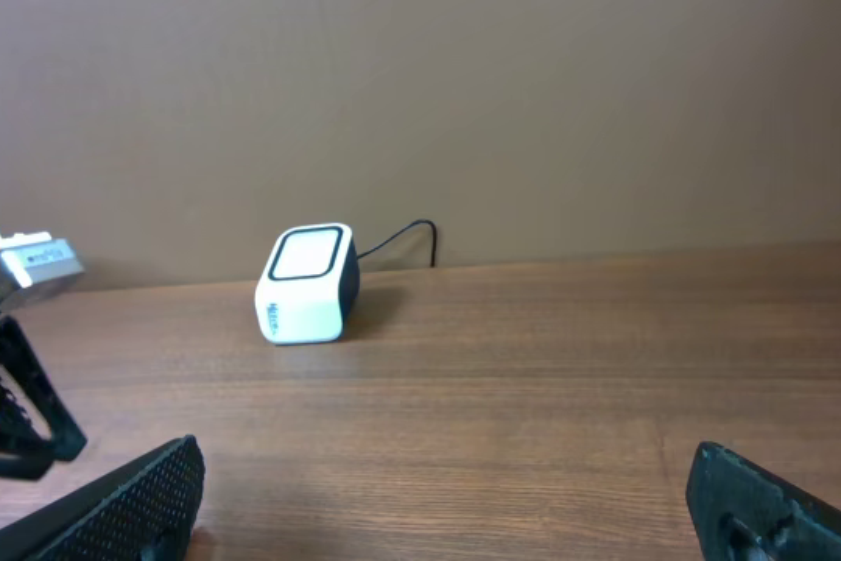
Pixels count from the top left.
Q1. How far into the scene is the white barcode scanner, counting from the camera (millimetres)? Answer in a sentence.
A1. The camera depth at the white barcode scanner is 504 millimeters.

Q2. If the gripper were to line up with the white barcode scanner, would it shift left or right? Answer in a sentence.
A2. Aligning the TCP with the white barcode scanner requires a shift to the left.

